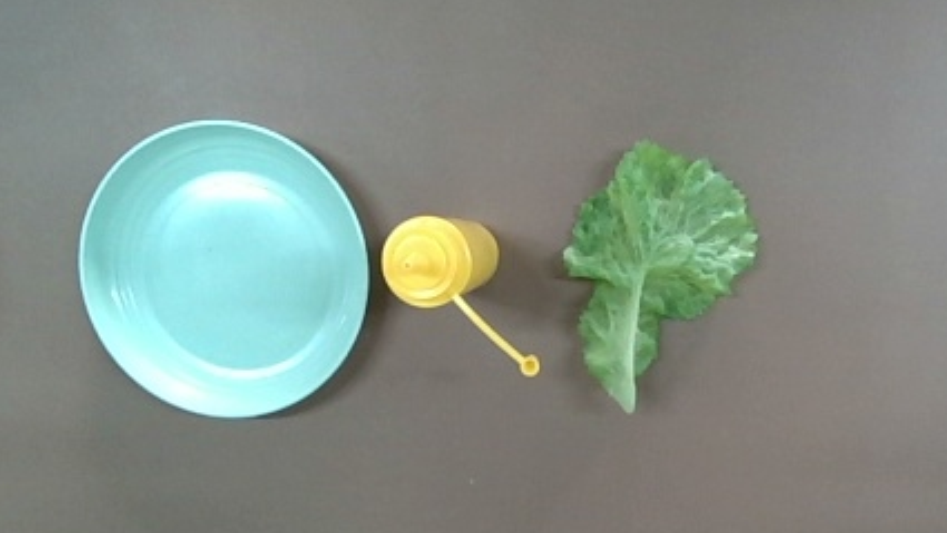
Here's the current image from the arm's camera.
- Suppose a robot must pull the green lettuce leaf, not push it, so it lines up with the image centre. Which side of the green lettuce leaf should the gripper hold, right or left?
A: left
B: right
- A
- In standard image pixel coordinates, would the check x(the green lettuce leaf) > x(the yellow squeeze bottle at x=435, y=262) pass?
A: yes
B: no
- A
